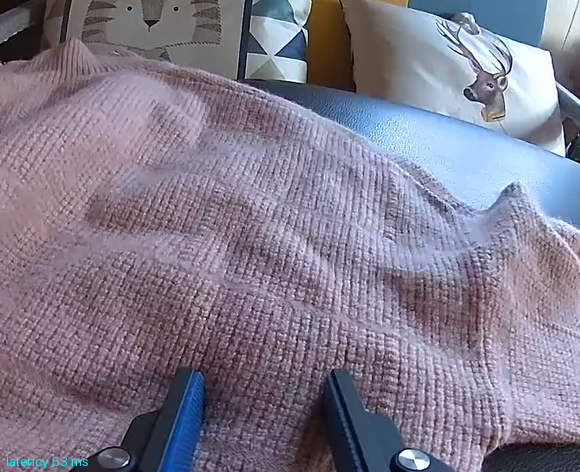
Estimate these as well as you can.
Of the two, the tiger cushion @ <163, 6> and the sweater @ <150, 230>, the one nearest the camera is the sweater.
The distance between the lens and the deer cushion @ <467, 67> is 25.7 inches.
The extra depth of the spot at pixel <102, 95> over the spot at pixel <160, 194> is 1.0 inches.
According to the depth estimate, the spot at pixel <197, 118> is 8.2 inches from the camera.
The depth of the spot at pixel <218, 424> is 3.9 inches.
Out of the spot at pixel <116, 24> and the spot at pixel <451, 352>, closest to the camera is the spot at pixel <451, 352>.
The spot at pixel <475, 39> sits 26.2 inches from the camera.
